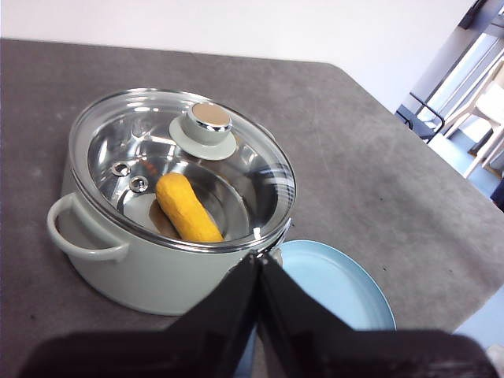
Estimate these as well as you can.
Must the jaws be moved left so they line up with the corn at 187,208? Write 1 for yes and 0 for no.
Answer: 1
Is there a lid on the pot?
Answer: Yes, a clear lid with a metal rim is on the pot.
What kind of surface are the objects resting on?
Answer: A dark brownish-grey tabletop
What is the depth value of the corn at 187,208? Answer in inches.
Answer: Approximately 16.1 in.
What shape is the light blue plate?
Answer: Round
